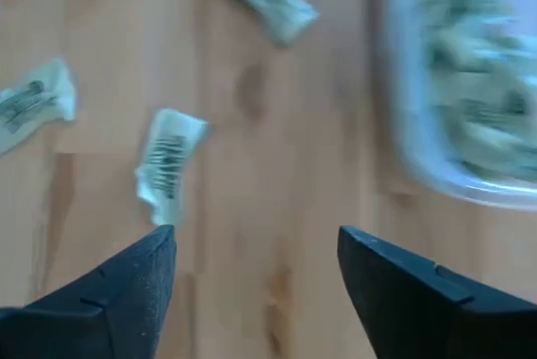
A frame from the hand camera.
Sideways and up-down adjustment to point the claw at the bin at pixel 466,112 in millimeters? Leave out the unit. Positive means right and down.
106, -32
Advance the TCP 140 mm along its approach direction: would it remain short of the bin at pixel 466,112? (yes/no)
no
